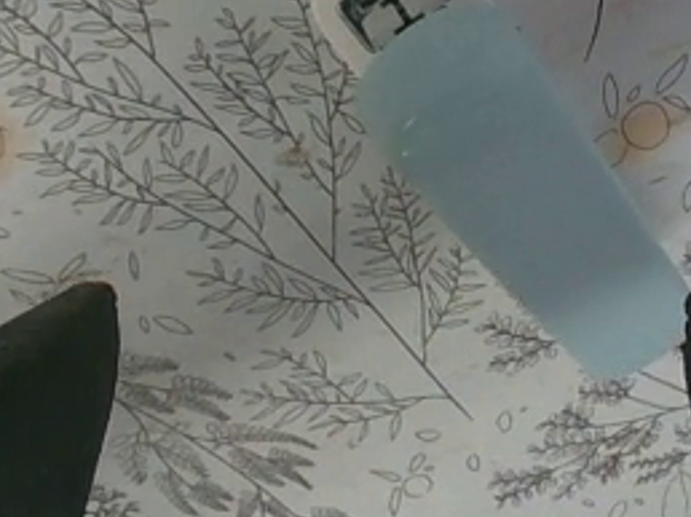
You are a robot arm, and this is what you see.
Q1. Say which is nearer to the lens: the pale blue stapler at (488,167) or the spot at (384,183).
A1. pale blue stapler at (488,167)

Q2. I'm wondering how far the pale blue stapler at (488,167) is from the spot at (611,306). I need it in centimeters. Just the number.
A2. 4.7

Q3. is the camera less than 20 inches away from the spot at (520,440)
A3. Yes

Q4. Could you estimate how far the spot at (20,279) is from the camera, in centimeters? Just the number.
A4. 22.5

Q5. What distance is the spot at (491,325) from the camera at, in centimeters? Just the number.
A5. 25.7

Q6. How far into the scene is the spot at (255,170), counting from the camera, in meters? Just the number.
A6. 0.220

